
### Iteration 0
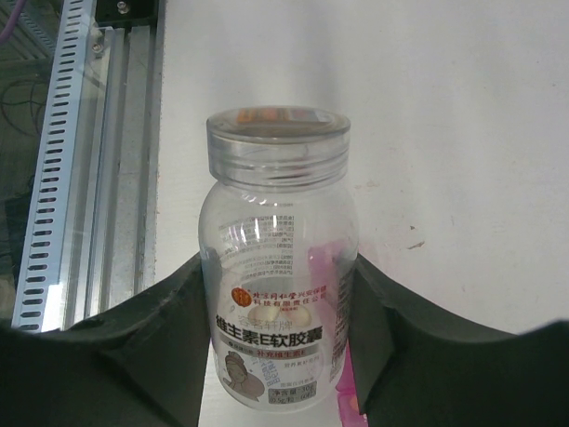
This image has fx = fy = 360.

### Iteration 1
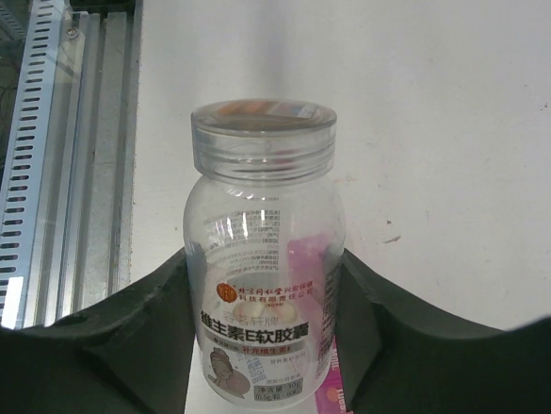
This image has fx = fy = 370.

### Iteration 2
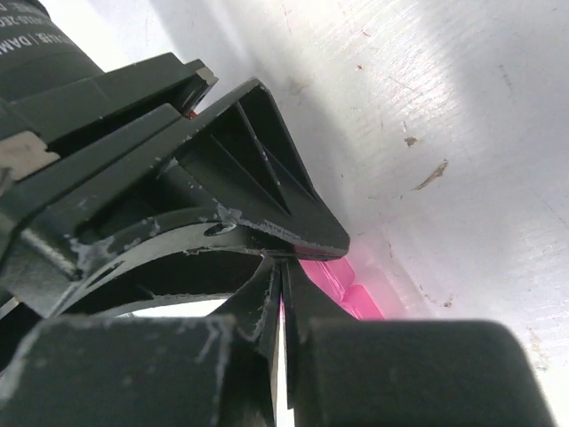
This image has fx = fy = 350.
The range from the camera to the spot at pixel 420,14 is 121 mm.
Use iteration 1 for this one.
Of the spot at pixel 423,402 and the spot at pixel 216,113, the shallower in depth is the spot at pixel 423,402.
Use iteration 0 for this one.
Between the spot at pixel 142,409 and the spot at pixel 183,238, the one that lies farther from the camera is the spot at pixel 183,238.
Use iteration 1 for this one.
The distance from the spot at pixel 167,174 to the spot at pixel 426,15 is 328 mm.
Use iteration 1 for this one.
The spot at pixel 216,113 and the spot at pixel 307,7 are 374 mm apart.
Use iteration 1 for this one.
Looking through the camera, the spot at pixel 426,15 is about 403 mm away.
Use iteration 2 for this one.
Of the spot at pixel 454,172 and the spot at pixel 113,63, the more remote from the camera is the spot at pixel 113,63.
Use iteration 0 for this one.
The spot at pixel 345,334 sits 123 mm from the camera.
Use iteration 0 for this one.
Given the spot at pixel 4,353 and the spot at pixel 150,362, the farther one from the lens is the spot at pixel 150,362.
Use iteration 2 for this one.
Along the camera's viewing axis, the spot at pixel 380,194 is 148 mm out.
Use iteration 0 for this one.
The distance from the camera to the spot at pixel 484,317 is 293 mm.
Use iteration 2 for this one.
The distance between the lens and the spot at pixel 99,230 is 65 mm.
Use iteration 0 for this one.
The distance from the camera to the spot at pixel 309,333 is 107 mm.
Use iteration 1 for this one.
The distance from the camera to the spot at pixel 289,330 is 102 mm.
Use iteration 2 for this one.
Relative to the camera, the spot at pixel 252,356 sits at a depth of 47 mm.
